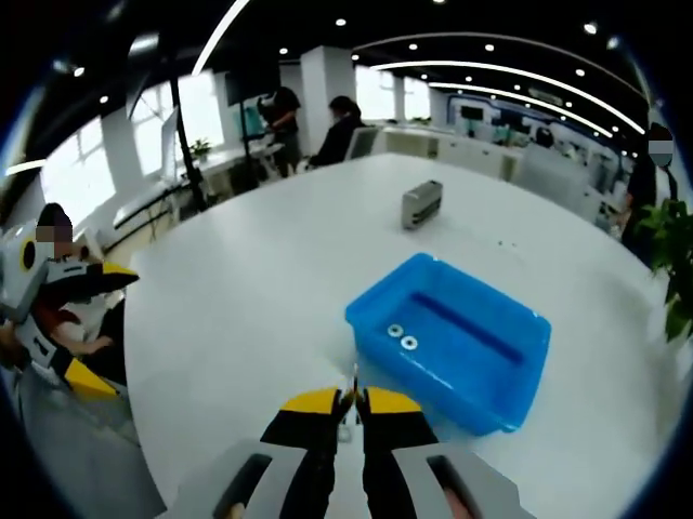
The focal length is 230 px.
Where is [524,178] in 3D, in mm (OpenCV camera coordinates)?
(986, -547, 933)

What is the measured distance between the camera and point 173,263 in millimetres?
366

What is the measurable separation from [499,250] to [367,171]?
538 mm

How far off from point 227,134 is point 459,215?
421.9 cm

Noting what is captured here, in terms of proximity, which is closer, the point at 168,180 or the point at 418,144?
the point at 168,180

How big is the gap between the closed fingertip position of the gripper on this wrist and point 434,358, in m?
0.11

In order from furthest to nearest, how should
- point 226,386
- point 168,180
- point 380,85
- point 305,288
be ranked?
point 380,85, point 168,180, point 305,288, point 226,386

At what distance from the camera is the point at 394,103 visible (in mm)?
4078

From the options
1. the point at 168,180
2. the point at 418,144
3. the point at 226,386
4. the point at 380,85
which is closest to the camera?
the point at 226,386

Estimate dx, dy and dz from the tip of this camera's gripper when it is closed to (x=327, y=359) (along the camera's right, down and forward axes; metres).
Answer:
(-0.026, 0.020, 0.087)

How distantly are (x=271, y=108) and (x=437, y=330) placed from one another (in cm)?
239.0

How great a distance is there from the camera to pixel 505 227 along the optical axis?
403 mm

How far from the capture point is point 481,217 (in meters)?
0.44

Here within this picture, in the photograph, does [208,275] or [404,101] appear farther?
[404,101]

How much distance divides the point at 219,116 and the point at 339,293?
14.189 feet

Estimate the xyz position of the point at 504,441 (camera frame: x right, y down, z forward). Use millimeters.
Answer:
(134, 145, 125)

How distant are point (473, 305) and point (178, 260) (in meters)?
0.51

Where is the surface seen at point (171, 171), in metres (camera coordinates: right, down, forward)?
(-0.530, -0.310, 0.475)

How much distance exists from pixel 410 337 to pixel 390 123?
5.09 metres

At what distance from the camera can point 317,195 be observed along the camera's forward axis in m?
0.56

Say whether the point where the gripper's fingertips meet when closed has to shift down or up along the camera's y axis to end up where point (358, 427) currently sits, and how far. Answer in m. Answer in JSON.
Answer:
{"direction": "down", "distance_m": 0.063}

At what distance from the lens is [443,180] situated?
651 millimetres

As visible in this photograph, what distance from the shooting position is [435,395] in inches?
5.99

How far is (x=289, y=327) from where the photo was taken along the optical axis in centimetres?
24.5

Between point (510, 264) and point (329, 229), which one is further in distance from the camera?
point (329, 229)

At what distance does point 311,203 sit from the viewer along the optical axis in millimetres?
515

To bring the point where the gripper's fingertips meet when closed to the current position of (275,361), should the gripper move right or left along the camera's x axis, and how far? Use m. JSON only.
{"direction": "left", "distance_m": 0.079}
